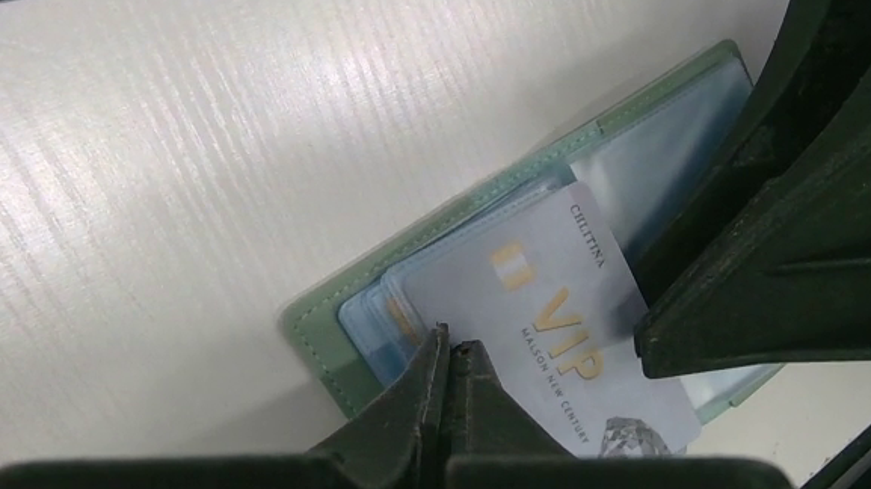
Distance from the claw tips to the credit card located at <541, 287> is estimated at 1.1 in.
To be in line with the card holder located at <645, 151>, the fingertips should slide 2.1 in to the right.
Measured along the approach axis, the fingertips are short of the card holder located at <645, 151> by 2.4 in.
